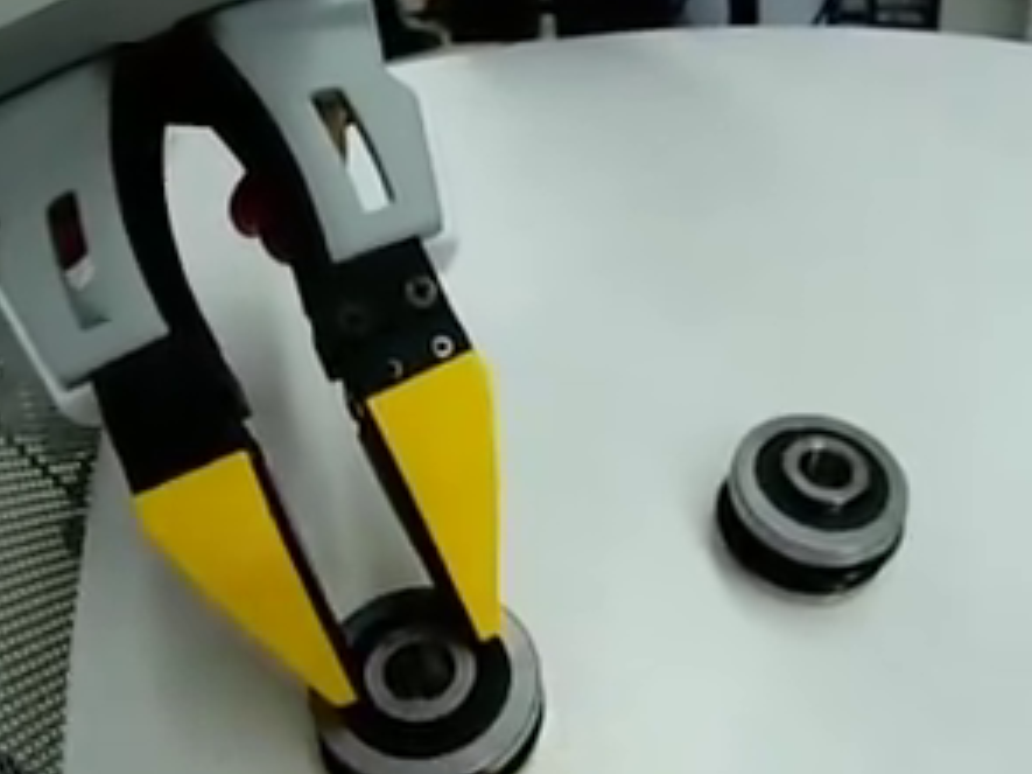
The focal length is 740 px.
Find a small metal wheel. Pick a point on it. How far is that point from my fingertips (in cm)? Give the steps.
Where the fingertips would meet: pixel (467, 770), depth ≈ 12.5 cm
Small metal wheel: pixel (449, 712), depth ≈ 11.7 cm
Forward = object depth − fingertip depth = 11.7 − 12.5 = -0.8 cm
Right of the fingertips ≈ -0.3 cm
Down from the fingertips ≈ -1.5 cm
Straight-line distance = √(forward² + right² + down²) = √((-0.8)² + (-0.3)² + (-1.5)²) = 1.7 cm
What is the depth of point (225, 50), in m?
0.11
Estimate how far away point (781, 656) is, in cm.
13.5
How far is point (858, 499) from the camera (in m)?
0.14
